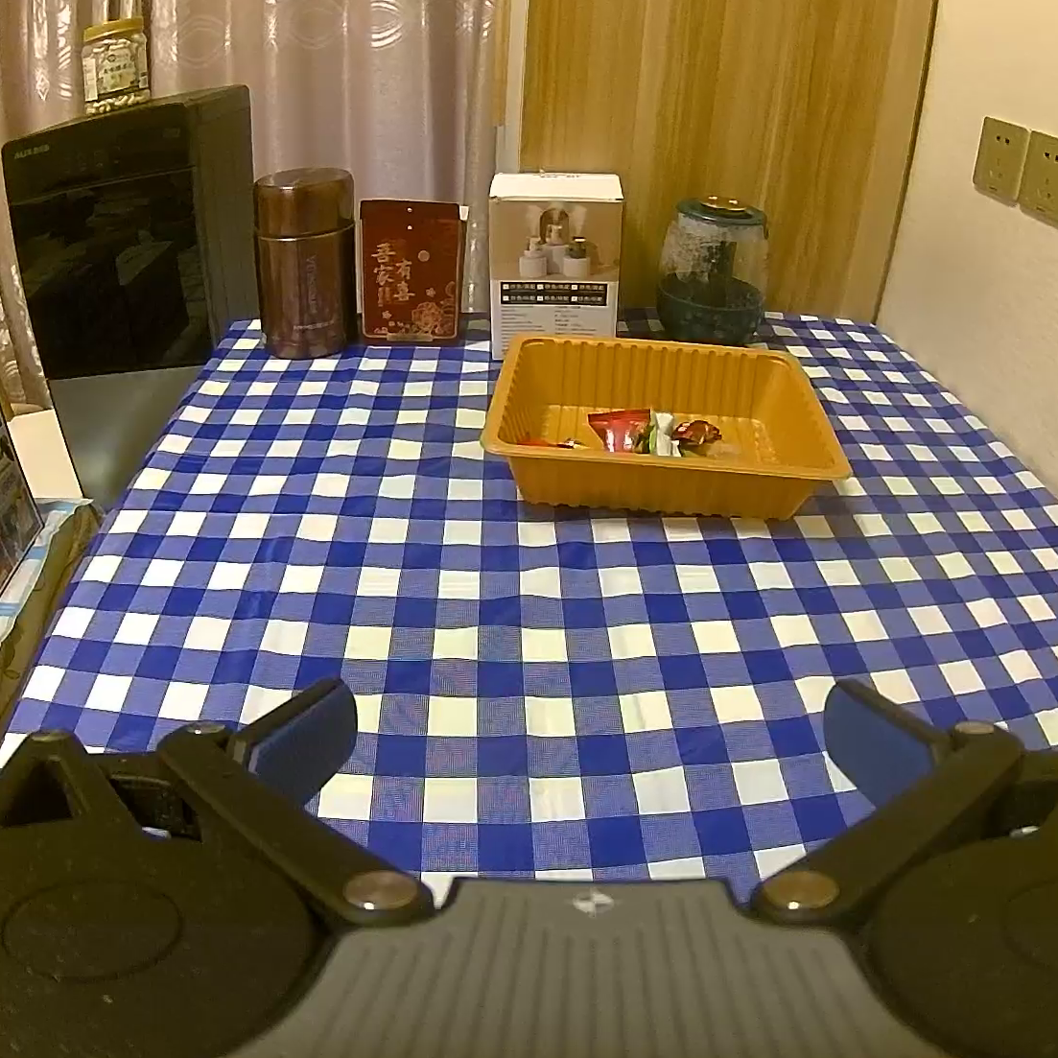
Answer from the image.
Q: The orange plastic tray — how wide is it in reality? I need it in cm. Round it.
A: 28 cm.
Q: The brown canister at [303, 209] from the white box at [553, 226], distance? I need it in cm. Round it.
A: 26 cm.
Q: closer to camera: the orange plastic tray or the white box at [553, 226]?
A: The orange plastic tray.
